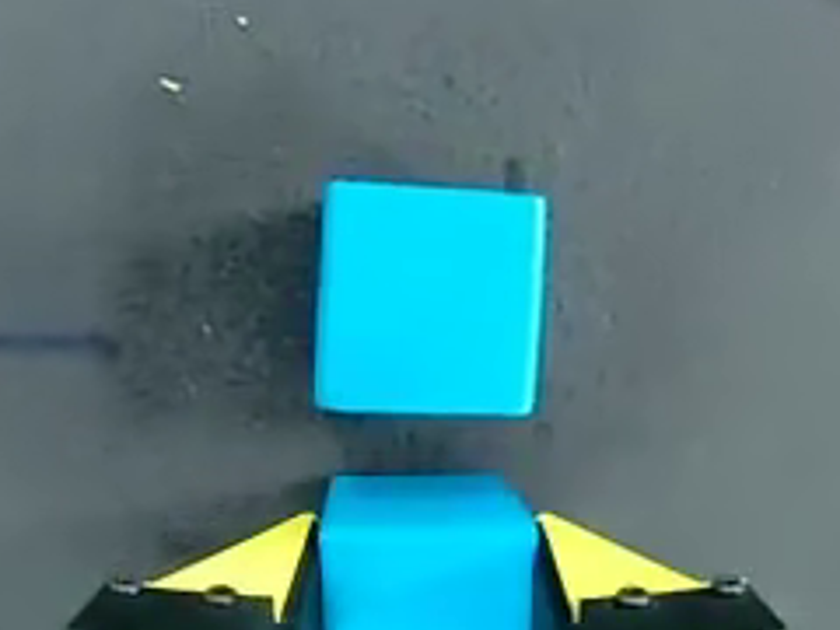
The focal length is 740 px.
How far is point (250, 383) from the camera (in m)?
0.121
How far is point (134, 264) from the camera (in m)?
0.119
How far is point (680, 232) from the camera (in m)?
0.134
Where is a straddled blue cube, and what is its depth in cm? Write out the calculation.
Pixel: (435, 267)
Endpoints: (425, 413), (438, 186)
Apparent size = sqrt((438 - 425)**2 + (413 - 186)**2) = 227 px
Real size ~ 3.0 cm
Distance from the camera = focal length * real size / apparent size = 740 * 3.0 / 227 = 9.8 cm
